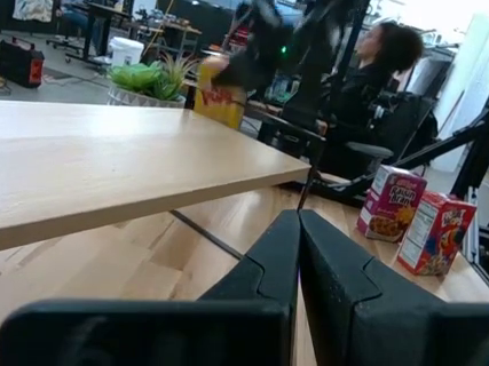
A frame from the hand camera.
approx. length of the box seen at 434,235 (centimetres):
12.4
grip width for the box seen at 434,235 (centimetres):
8.3
estimated depth of the box seen at 434,235 (centimetres):
54.3
